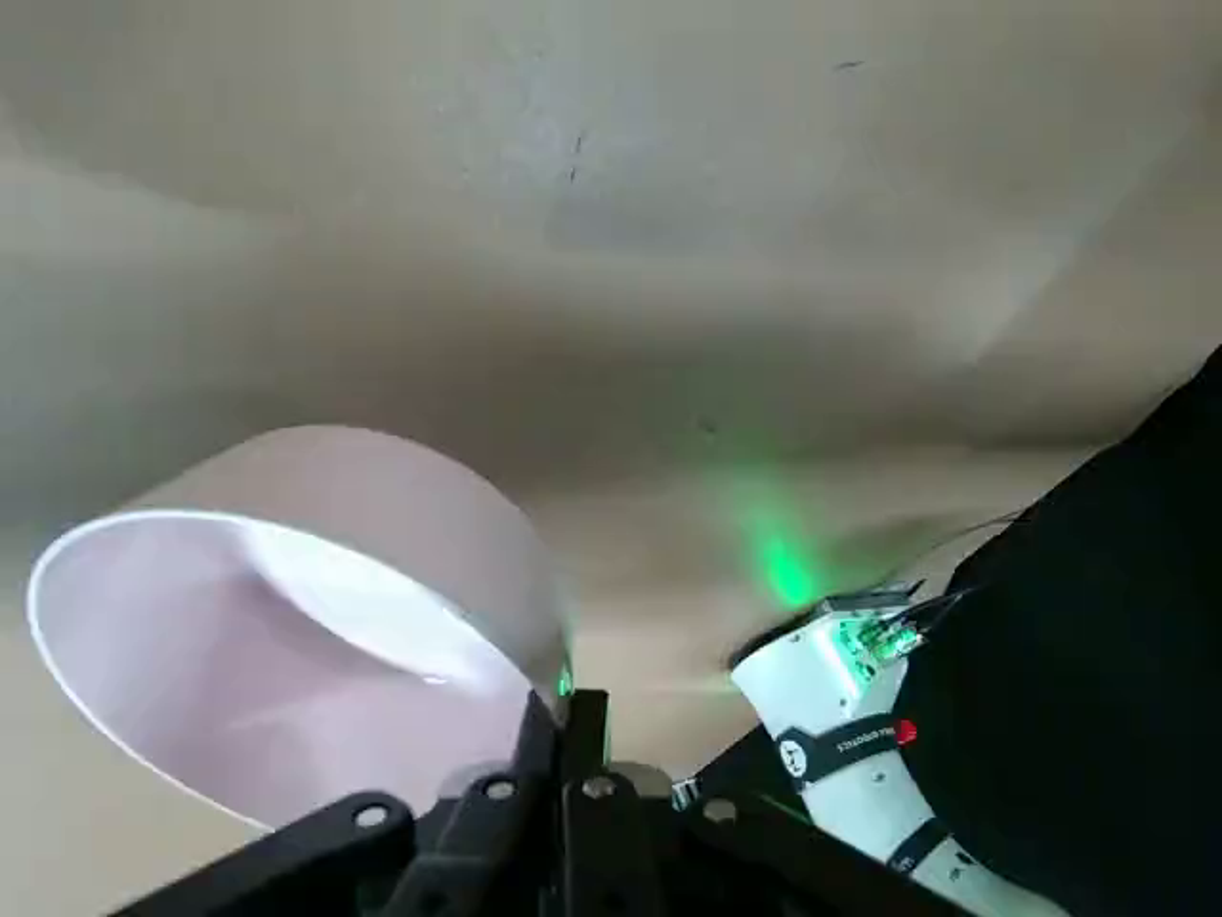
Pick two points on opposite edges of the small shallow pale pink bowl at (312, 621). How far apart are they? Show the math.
True span ≈ 11.2 cm
Opposite edges: (113, 740), (528, 525)
Span in the image = √((528 − 113)² + (740 − 525)²) = 467 px
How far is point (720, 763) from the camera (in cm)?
117.1
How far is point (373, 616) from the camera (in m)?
0.216
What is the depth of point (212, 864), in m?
0.093
